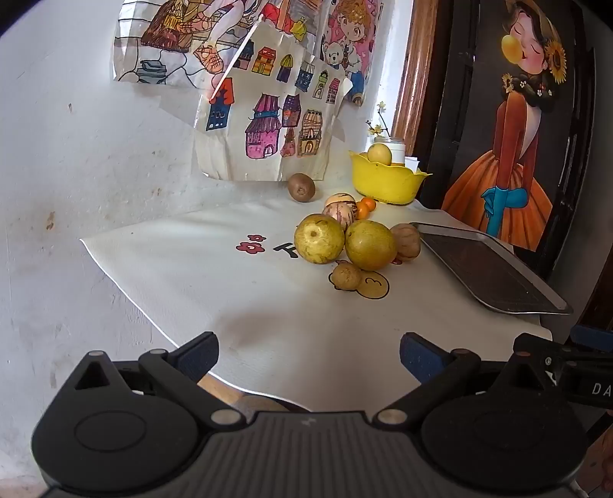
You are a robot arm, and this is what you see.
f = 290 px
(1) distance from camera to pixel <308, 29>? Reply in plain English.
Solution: Pixel <308, 29> appears at a camera distance of 15.2 inches.
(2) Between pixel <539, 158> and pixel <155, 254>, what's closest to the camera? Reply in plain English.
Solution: Pixel <539, 158> and pixel <155, 254> differ in depth, and the closer of them is pixel <155, 254>.
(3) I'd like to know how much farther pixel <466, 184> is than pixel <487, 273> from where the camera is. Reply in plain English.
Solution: Pixel <466, 184> sits deeper in the scene than pixel <487, 273>, by 21.4 inches.
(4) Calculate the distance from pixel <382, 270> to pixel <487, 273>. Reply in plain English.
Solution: Straight-line distance, pixel <382, 270> to pixel <487, 273>: 8.0 inches.
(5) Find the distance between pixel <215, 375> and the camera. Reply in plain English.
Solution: The distance from the camera to pixel <215, 375> is 5.9 inches.
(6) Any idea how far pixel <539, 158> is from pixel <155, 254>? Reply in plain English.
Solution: The straight-line distance between pixel <539, 158> and pixel <155, 254> is 52.8 inches.
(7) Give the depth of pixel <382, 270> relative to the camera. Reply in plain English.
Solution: The range from the camera to pixel <382, 270> is 12.7 inches.
